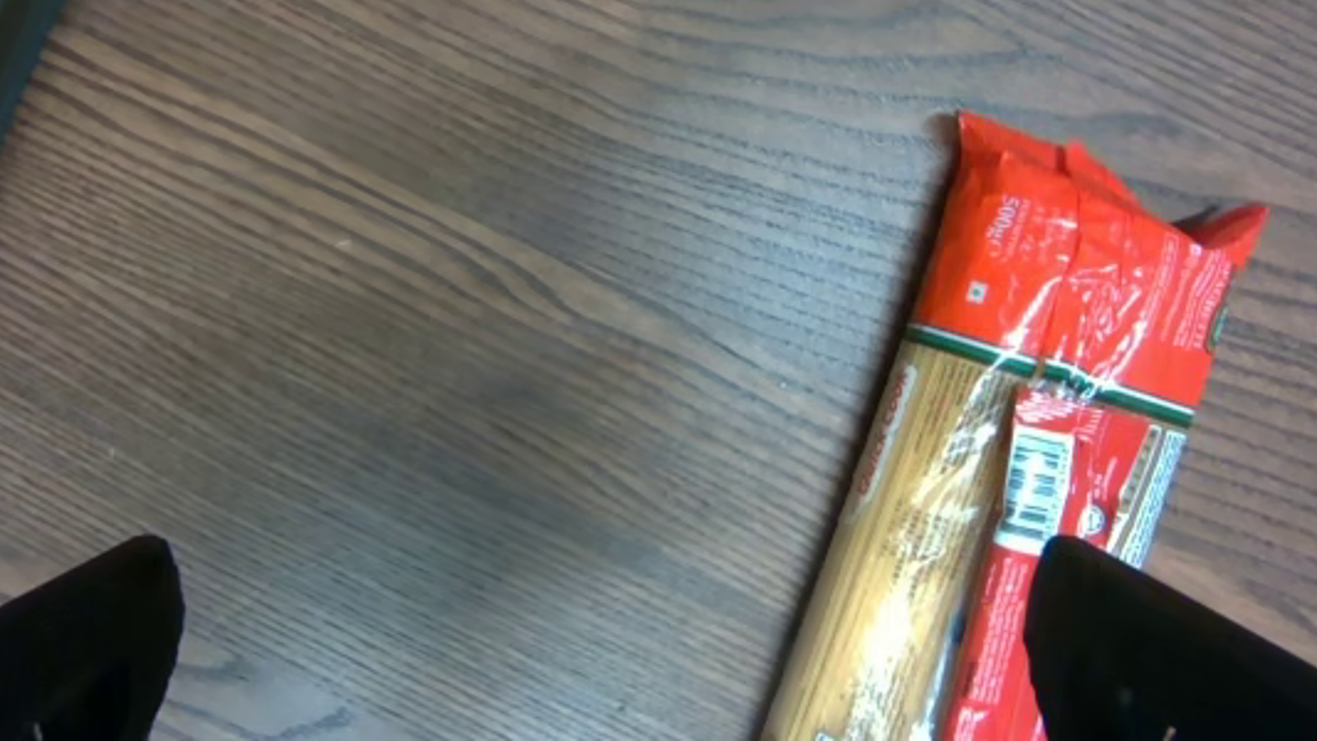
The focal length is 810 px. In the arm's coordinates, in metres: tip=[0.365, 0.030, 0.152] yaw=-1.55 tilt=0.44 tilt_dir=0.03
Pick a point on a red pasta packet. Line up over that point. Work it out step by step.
Red pasta packet: at (1135, 319)
Spot straight below the gripper: (590, 395)
Offset right in the image ≈ 0.147 m
Offset up in the image ≈ 0.027 m
Image right, in the arm's axes = (cos(yaw), sin(yaw)) = (cos(-1.55), sin(-1.55)) = (0.021, -1.000)
Image up, in the arm's axes = (-sin(yaw), cos(yaw)) = (1.000, 0.021)
Move = offset right × image right + offset up × image up = 0.147 × (0.021, -1.000) + 0.027 × (1.000, 0.021) = (0.030, -0.146) m
Goal = tip + move = (0.365, 0.030) + (0.030, -0.146) = (0.395, -0.116) m
Distance to move = √(0.030² + (-0.146)²) = 0.149 m
Lined up already (within 0.02 m)? 0.149 ≥ 0.02, so no
